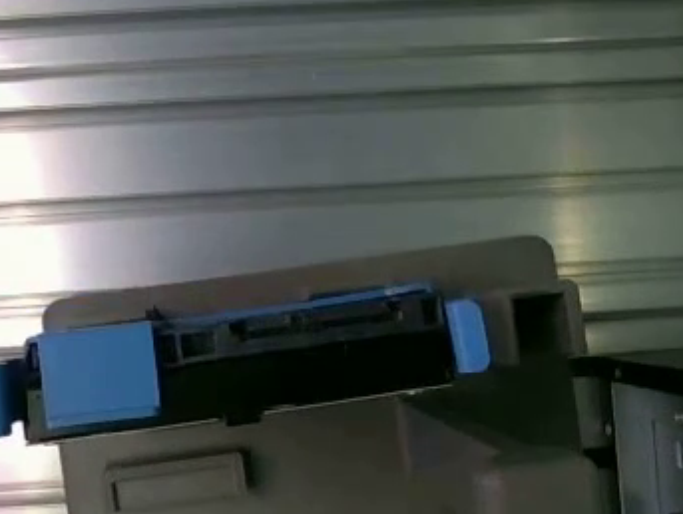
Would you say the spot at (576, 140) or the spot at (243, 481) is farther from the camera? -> The spot at (576, 140)
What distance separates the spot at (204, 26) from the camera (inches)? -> ~13.3 inches
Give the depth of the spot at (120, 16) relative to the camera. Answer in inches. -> ~13.1 inches
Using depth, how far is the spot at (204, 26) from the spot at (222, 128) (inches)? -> ~1.8 inches
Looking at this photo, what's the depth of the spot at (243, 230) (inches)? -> ~13.2 inches
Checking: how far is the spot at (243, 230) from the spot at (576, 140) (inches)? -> ~5.9 inches
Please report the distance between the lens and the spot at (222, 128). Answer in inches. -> ~13.3 inches
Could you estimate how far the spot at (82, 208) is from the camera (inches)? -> ~12.9 inches
